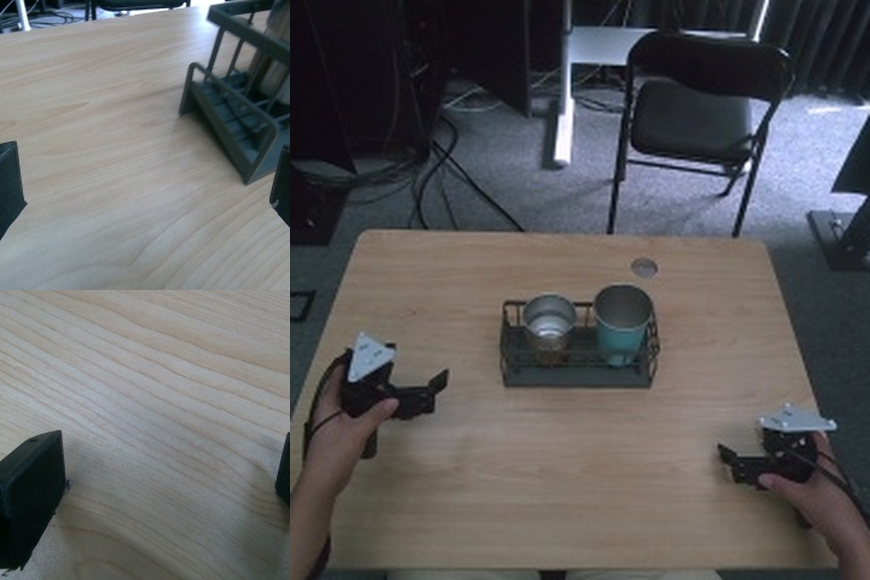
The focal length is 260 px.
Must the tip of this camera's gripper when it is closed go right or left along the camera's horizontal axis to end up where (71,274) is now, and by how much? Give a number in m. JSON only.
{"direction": "left", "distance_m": 0.044}

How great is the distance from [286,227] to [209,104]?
0.108 meters

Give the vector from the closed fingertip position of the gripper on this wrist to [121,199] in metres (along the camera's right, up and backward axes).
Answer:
(-0.017, -0.033, -0.079)

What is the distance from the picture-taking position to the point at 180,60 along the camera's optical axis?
34.3 cm

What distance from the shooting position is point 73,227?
0.572 feet

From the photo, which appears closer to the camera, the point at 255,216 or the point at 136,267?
the point at 136,267

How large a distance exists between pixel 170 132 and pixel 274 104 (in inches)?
3.43

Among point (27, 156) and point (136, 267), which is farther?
point (27, 156)

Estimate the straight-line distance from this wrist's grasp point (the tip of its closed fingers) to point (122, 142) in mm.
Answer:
121

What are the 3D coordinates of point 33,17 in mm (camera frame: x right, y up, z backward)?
(-788, 901, -1781)

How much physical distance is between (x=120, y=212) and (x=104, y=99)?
0.429 ft

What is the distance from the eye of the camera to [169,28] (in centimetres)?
41.3

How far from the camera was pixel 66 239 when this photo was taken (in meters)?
0.168

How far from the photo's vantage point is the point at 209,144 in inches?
9.57

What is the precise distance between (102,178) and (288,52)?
0.147 m

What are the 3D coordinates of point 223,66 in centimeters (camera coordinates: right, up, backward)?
(10.0, 9.9, -34.3)

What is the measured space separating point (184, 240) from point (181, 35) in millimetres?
319

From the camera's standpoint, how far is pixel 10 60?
0.309 meters

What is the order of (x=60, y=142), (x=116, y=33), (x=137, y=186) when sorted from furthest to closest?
1. (x=116, y=33)
2. (x=60, y=142)
3. (x=137, y=186)

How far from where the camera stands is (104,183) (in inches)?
7.95

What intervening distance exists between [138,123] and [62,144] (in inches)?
2.92

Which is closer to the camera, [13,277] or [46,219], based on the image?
[13,277]

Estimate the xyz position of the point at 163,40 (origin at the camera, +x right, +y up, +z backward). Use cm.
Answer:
(2.6, 15.1, -38.2)

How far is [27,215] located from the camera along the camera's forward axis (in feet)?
0.577

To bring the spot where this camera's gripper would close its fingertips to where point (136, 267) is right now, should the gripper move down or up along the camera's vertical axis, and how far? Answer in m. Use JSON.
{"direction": "down", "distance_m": 0.068}

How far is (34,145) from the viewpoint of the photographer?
21.9 cm

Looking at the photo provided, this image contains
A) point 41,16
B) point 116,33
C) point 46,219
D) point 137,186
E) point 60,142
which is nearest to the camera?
point 46,219
